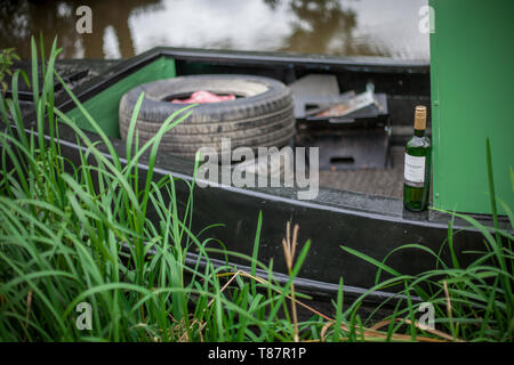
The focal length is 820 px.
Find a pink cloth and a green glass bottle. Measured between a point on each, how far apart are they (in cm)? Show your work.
Pink cloth: pixel (205, 98), depth ≈ 323.8 cm
Green glass bottle: pixel (417, 165), depth ≈ 232.2 cm
Gap in the image plane ≈ 72.2 cm
Depth gap = 323.8 - 232.2 = 91.6 cm
Straight-line distance = √(gap in the image plane² + depth gap²) = √(72.2² + 91.6²) = 116.6 cm
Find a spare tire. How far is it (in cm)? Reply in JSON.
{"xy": [213, 118], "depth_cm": 287.8}
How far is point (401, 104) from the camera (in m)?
3.504
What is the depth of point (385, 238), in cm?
229.1
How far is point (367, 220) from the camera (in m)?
2.292
